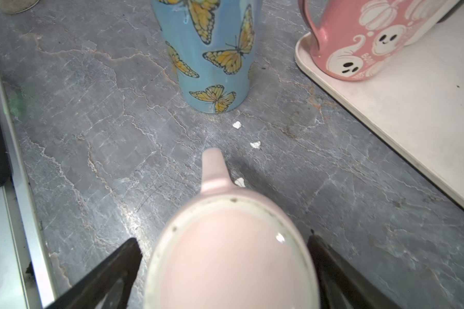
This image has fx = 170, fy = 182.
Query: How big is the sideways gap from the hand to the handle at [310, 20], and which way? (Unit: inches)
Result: My estimate is 3.3 inches to the right.
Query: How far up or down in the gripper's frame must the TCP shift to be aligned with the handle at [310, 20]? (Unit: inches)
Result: It's 4.5 inches up.
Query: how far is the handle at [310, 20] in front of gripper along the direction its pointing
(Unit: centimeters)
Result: About 13.7 centimeters along the axis.
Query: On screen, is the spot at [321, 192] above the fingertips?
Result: Yes.
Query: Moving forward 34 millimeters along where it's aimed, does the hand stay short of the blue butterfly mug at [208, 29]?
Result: Yes
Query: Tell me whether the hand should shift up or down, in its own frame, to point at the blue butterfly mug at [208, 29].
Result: You'd move up.
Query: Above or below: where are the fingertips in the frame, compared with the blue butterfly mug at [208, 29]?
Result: The fingertips appear below the blue butterfly mug at [208, 29] in the frame.
